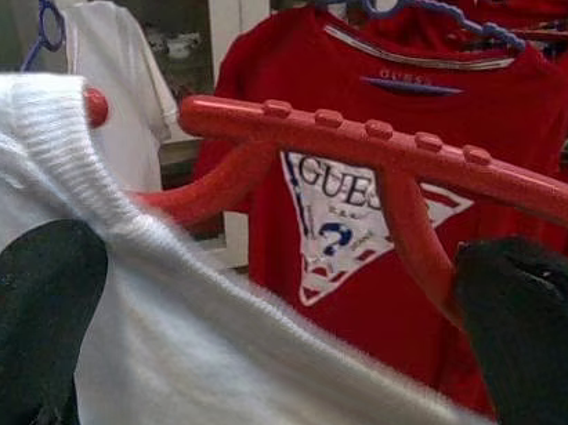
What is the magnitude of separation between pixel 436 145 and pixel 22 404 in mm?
86

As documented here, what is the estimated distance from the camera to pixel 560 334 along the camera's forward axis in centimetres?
7.6

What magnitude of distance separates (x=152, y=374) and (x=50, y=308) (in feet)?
0.153

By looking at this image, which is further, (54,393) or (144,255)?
(144,255)

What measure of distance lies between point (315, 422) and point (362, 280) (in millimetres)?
545

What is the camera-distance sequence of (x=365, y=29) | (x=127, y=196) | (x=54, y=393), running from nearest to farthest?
1. (x=54, y=393)
2. (x=127, y=196)
3. (x=365, y=29)

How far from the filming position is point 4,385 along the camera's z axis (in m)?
0.062

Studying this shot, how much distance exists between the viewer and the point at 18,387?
2.54 inches

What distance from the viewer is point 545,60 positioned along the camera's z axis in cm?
46.9

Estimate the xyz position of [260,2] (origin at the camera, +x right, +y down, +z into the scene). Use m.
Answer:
(-0.045, -0.396, 1.054)

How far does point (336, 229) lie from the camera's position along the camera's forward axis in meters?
0.630

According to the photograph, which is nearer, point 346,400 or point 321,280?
point 346,400

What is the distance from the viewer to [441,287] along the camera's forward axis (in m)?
0.111

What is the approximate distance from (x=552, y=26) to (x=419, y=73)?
0.476 ft

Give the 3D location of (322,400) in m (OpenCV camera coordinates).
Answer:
(0.008, 0.038, 0.115)

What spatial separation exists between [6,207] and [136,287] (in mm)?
29

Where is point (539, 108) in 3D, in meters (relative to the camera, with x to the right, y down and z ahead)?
(0.209, -0.086, 0.481)

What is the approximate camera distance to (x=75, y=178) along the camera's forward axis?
9.6 cm

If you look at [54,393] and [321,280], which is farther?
[321,280]

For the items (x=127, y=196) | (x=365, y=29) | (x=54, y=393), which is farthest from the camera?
(x=365, y=29)

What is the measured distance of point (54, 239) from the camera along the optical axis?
85 mm

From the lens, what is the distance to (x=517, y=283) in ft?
0.283
